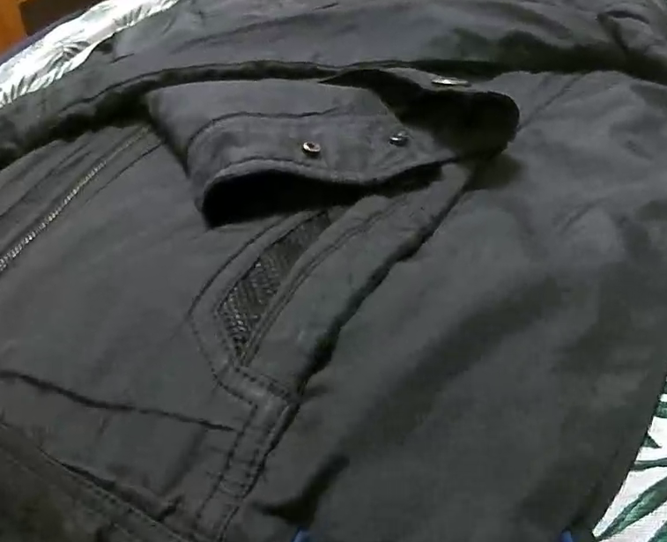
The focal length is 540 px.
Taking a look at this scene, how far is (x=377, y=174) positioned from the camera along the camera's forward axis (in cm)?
20.2

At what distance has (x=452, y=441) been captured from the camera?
0.380 ft

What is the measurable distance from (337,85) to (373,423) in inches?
7.52

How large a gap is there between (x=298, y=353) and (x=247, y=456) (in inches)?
1.22

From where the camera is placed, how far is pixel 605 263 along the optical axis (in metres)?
0.151

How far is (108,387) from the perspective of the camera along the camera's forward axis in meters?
0.141

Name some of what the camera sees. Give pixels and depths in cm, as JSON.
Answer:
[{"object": "black padded fabric jacket", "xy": [233, 309], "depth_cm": 15.4}]

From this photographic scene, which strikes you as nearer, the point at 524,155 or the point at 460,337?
the point at 460,337

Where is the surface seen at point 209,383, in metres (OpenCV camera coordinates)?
(-0.032, 0.028, 0.135)

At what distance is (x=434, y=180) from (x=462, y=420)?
0.109 meters

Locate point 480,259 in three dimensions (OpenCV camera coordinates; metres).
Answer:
(0.044, -0.004, 0.161)

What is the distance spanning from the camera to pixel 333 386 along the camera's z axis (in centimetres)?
13.0

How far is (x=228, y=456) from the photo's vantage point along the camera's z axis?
0.393 ft

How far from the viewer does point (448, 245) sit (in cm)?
17.0

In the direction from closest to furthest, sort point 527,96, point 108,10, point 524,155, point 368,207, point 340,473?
1. point 340,473
2. point 368,207
3. point 524,155
4. point 527,96
5. point 108,10

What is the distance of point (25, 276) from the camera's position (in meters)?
0.193

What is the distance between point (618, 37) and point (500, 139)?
15.8 cm
